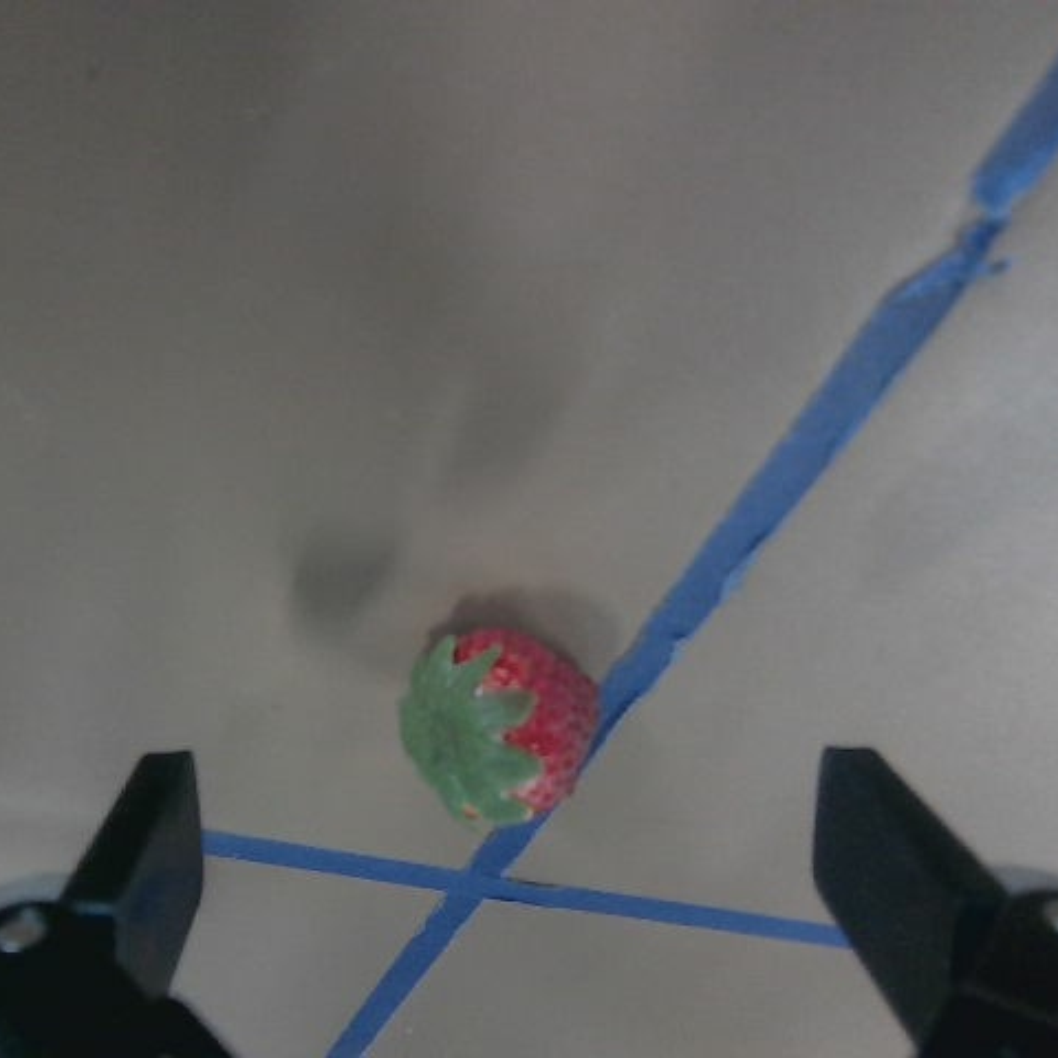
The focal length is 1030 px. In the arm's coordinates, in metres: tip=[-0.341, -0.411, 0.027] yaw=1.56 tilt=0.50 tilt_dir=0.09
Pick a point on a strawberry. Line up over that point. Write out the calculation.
Strawberry: pixel (497, 710)
Where the gripper would land: (503, 775)
Gap right in the image ≈ 0.000 m
Gap up in the image ≈ 0.008 m
Image right, in the arm's axes = (cos(yaw), sin(yaw)) = (cos(1.56), sin(1.56)) = (0.011, 1.000)
Image up, in the arm's axes = (-sin(yaw), cos(yaw)) = (-1.000, 0.011)
Move = gap right × image right + gap up × image up = 0.000 × (0.011, 1.000) + 0.008 × (-1.000, 0.011) = (-0.008, 0.000) m
Goal = tip + move = (-0.341, -0.411) + (-0.008, 0.000) = (-0.349, -0.411) m
Distance to move = √((-0.008)² + 0.000²) = 0.008 m
Lined up to begin with (within 0.02 m)? 0.008 < 0.02, so yes
